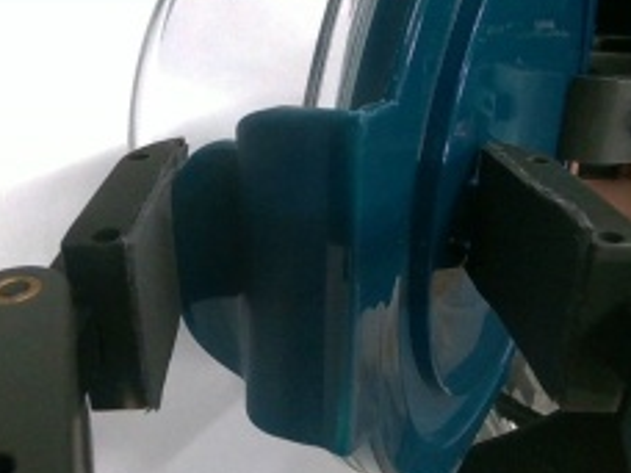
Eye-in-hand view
Compared with the spot at 577,352, is the spot at 410,441 closer to the camera? Return a boolean.

false

Report the depth value at the spot at 341,181. Reply in plain English.

The camera is 8.5 cm from the spot at 341,181.

What distance separates the spot at 206,319 from the camera? Reply in plain English.

The spot at 206,319 sits about 10.5 cm away.

Between the spot at 577,352 and the spot at 410,441, how far is it? Reply in plain English.

About 4.6 cm, straight-line.

camera to the spot at 380,275 distance pls
Reply in plain English.

Approximately 9.5 cm.

From the camera, how far is the spot at 275,419? Reply in plain English.

Looks like 9.8 cm.

Can you tell how far the spot at 535,327 is from the camera? Reply in plain English.

Looks like 9.3 cm.

Between the spot at 206,319 and the spot at 380,275, how far is it? Reply in plain English.

Straight line: 3.2 cm.

